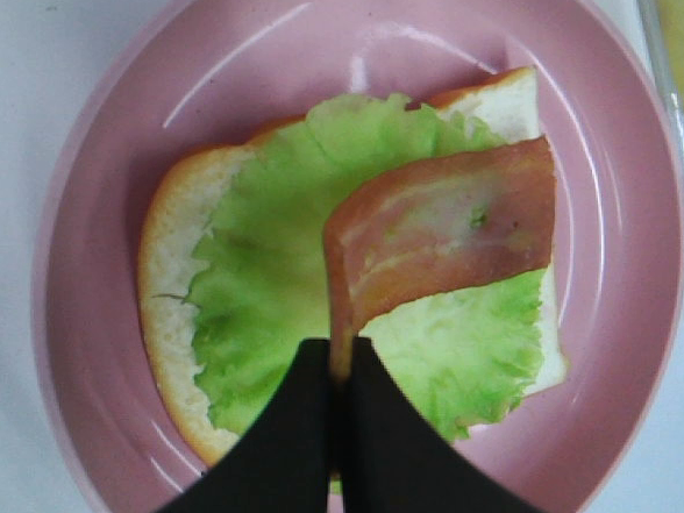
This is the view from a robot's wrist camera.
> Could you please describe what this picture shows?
A dark gripper holds a strip of bacon or ham over a slice of bread topped with green lettuce, all on a pink plate.
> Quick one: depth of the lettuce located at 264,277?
154 millimeters from the camera.
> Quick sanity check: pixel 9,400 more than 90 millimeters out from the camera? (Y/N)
Y
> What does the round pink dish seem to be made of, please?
Glossy ceramic or plastic
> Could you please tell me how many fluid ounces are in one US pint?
There are 16 US fluid ounces in one US pint.
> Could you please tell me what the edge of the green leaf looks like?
Ruffled and uneven
